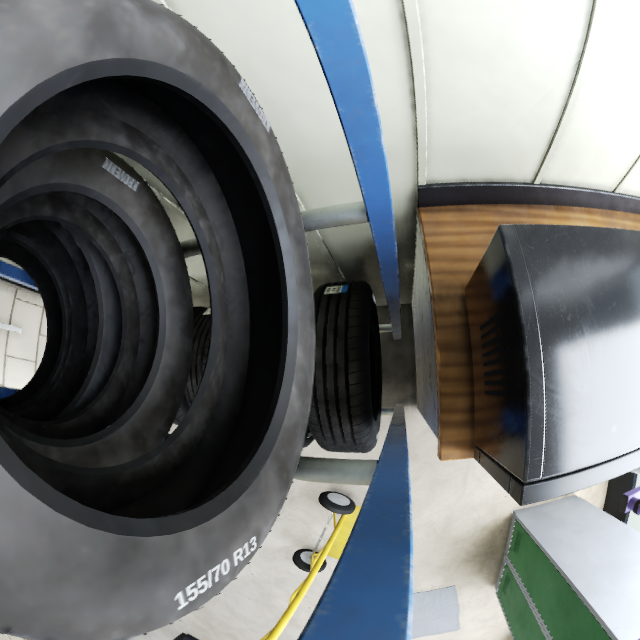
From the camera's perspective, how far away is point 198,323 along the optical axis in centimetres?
96.8

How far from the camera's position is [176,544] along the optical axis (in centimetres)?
11.3

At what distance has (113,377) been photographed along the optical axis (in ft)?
1.36

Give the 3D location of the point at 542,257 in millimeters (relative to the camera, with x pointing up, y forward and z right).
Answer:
(80, 268, 284)

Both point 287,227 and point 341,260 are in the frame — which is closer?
point 287,227

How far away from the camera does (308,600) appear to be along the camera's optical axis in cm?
114.2

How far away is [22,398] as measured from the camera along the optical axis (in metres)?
0.45

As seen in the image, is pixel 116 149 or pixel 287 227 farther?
pixel 287 227

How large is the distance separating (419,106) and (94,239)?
2.029 feet

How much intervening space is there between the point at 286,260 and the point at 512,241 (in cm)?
29.7

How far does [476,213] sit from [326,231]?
0.42 meters

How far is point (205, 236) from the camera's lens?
14.27 inches

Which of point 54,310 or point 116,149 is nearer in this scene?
point 116,149

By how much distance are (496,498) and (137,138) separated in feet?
6.03

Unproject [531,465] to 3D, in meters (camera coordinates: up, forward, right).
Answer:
(-0.166, 0.220, 0.241)

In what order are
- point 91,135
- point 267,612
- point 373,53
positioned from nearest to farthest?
point 91,135 < point 373,53 < point 267,612

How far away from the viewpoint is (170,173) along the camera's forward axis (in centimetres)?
28.8

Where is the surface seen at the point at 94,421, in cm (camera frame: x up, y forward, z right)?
(-18.3, 36.0, -40.8)

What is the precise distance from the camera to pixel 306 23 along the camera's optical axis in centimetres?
12.1

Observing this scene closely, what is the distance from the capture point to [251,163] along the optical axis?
0.886 feet

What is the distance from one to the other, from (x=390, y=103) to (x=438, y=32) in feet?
0.52

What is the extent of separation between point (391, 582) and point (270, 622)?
239.2 cm

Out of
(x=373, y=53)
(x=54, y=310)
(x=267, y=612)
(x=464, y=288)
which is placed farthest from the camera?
(x=267, y=612)
